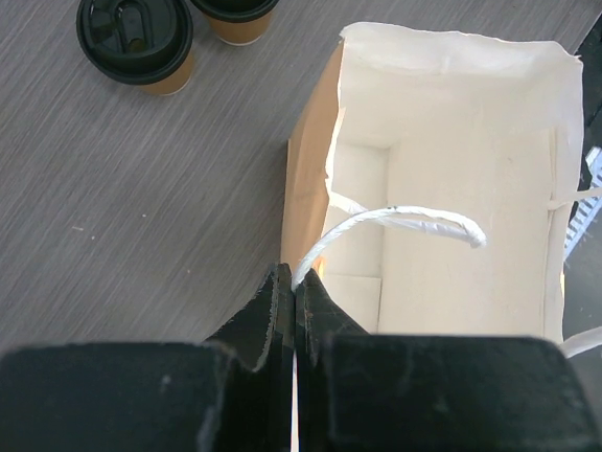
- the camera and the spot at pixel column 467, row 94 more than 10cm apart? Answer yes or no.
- Yes.
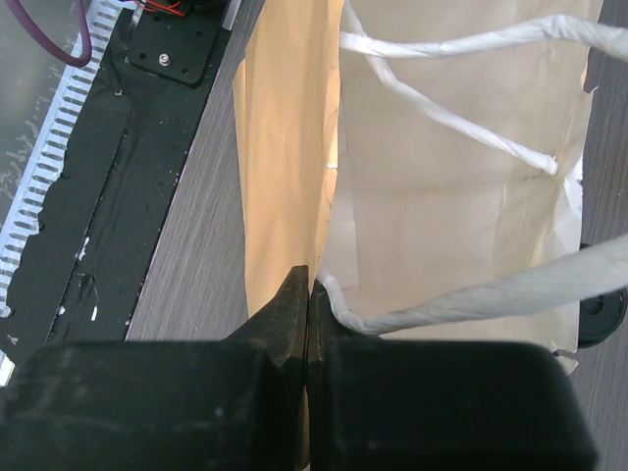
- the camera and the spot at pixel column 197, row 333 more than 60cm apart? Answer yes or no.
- No.
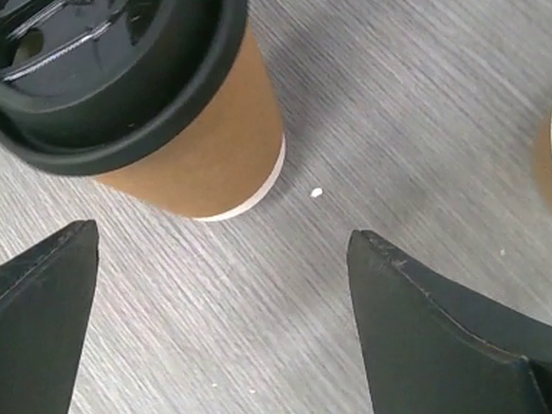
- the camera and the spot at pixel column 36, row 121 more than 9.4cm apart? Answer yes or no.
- Yes.
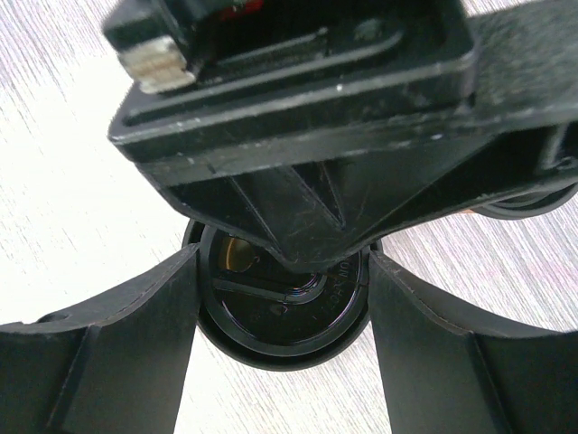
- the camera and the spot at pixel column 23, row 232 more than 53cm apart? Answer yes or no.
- No.
